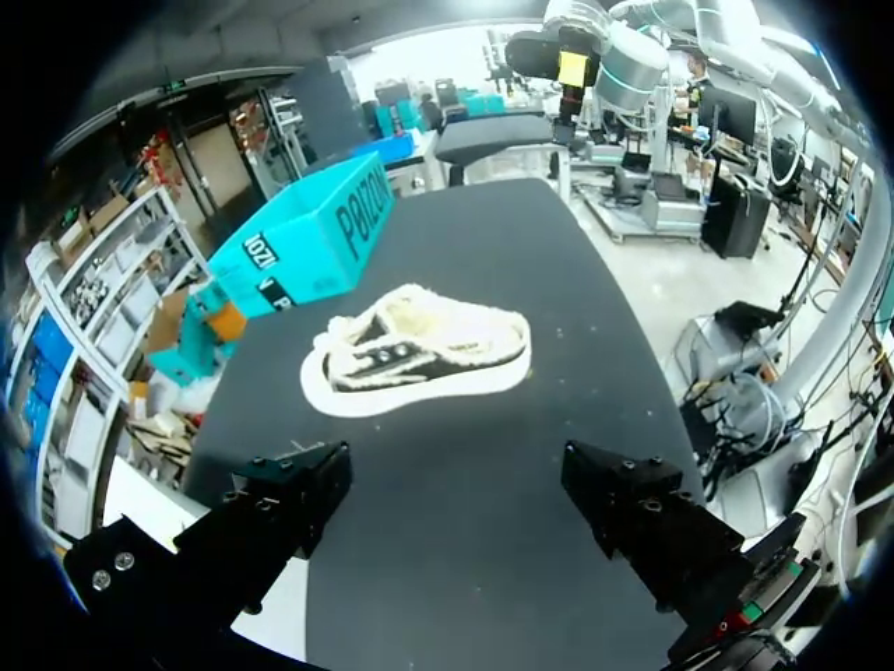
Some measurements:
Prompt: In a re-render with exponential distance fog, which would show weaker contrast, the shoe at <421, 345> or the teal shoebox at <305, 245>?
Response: The teal shoebox

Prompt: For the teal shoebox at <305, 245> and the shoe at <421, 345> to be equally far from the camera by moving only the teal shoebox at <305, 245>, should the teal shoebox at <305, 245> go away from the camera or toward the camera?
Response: Toward the camera

